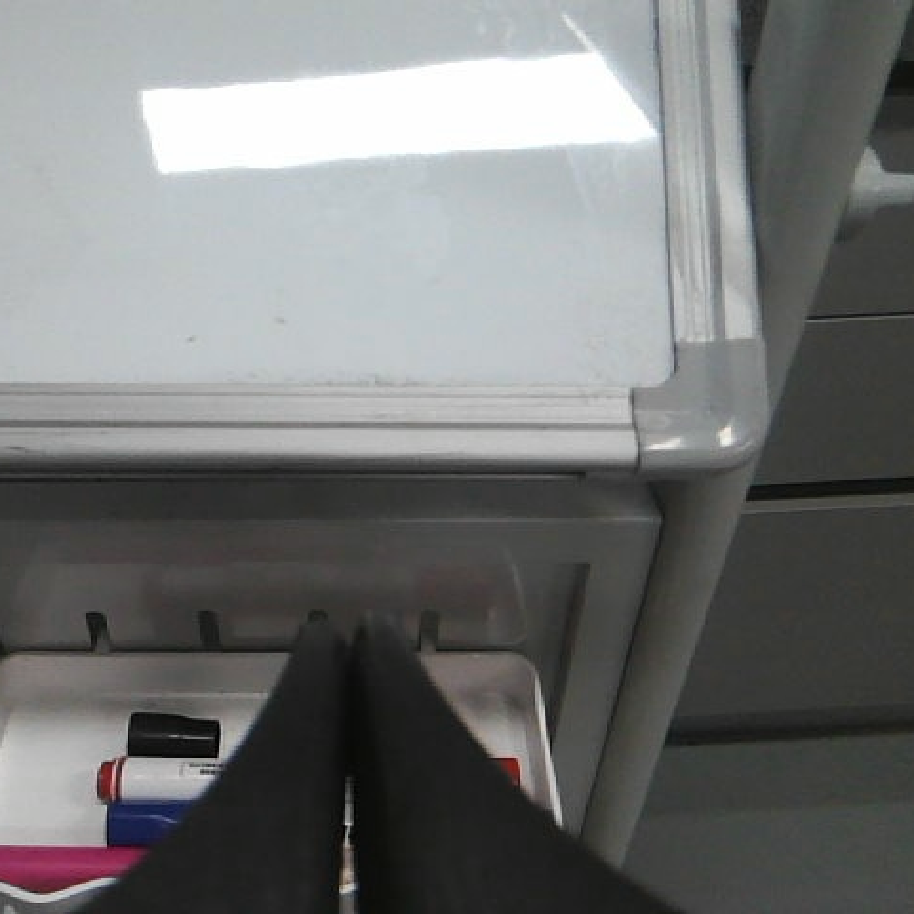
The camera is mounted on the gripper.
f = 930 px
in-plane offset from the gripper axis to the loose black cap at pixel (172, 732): left 0.063 meters, down 0.148 meters
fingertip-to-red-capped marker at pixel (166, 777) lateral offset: left 0.063 meters
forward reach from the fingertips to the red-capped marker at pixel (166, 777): 0.166 meters
